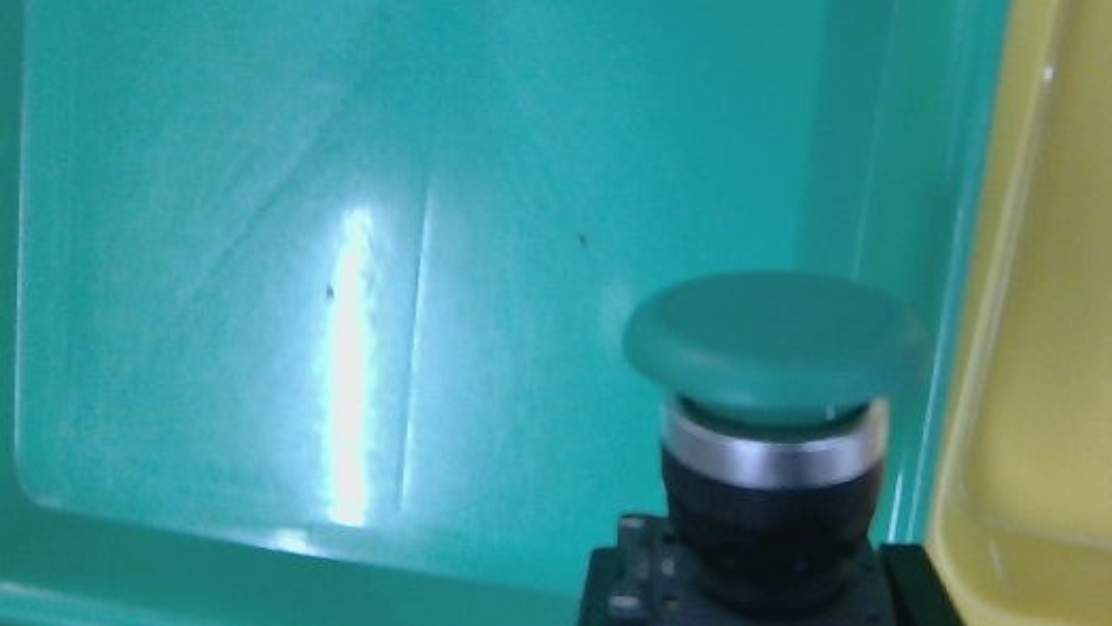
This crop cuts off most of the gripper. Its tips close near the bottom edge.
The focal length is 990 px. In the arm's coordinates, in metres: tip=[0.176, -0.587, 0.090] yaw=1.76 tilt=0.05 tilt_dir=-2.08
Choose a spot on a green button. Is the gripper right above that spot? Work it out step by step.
Green button: pixel (777, 346)
Going straight down, the gripper lands at: (756, 603)
Error right in the image ≈ 0.003 m
Error up in the image ≈ 0.046 m
Image right, in the arm's axes = (cos(yaw), sin(yaw)) = (cos(1.76), sin(1.76)) = (-0.188, 0.982)
Image up, in the arm's axes = (-sin(yaw), cos(yaw)) = (-0.982, -0.188)
Move = error right * image right + error up * image up = 0.003 * (-0.188, 0.982) + 0.046 * (-0.982, -0.188) = (-0.046, -0.006) m
New position = tip + move = (0.176, -0.587) + (-0.046, -0.006) = (0.130, -0.593) m
Distance to move = sqrt((-0.046)^2 + (-0.006)^2) = 0.046 m
Lined up (within 0.02 m)? 0.046 >= 0.02, so no
